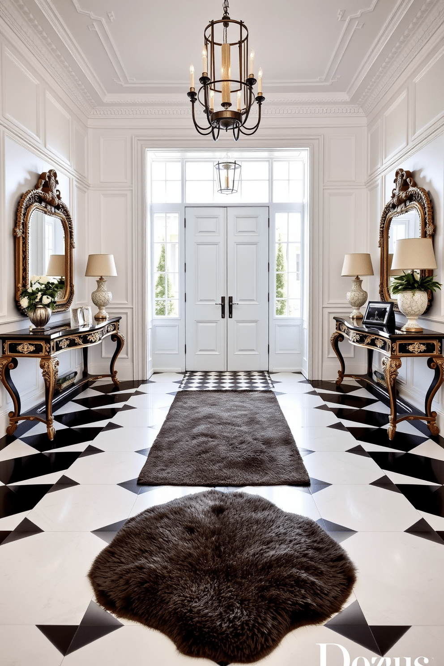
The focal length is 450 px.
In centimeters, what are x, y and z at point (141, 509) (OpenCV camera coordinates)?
(-43, 94, 242)

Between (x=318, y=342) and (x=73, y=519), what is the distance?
13.5 feet

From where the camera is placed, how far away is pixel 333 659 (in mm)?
1451

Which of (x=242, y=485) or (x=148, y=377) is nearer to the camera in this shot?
(x=242, y=485)

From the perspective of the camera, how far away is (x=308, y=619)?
63.4 inches

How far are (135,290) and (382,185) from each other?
3196 mm

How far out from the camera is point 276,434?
362 centimetres

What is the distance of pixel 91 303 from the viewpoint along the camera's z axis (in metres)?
5.88

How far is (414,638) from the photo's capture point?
152cm

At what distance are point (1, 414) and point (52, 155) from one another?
8.41 ft

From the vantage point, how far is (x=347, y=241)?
18.9 feet

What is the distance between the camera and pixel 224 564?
1.84 meters

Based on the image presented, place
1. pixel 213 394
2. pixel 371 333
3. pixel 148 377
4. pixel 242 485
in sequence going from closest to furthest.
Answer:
pixel 242 485, pixel 371 333, pixel 213 394, pixel 148 377

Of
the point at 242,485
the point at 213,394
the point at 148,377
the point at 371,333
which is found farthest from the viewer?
the point at 148,377

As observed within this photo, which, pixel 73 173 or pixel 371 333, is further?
pixel 73 173

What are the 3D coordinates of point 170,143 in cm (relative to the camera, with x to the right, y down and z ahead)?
(-64, -238, 570)

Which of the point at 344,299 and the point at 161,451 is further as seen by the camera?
the point at 344,299

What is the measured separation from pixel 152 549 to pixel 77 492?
0.88 metres

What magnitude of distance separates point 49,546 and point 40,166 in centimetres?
347

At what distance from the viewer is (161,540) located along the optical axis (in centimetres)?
202

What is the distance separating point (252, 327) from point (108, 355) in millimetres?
2037

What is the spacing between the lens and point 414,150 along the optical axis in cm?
419

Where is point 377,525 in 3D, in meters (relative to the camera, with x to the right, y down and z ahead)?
(0.77, 0.96, 2.25)
